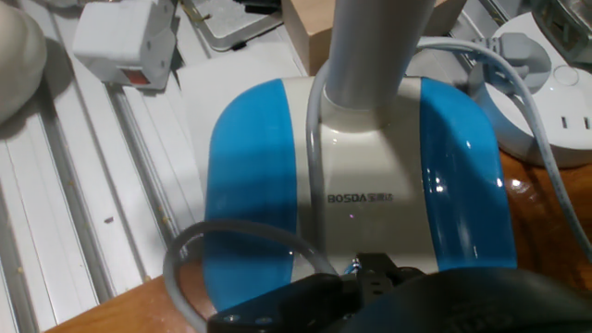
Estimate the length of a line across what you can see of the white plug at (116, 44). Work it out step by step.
True span ≈ 6.3 cm
Edge pixels: (73, 44), (174, 44)
Span in the image = 174 - 73 = 101 px
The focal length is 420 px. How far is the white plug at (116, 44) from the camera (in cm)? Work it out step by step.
Distance from the camera = focal length * true span / span in the image = 420 * 6.3 / 101 = 26.2 cm
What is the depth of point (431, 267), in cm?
21.2
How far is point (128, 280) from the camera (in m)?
0.245
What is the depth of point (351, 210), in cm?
21.9
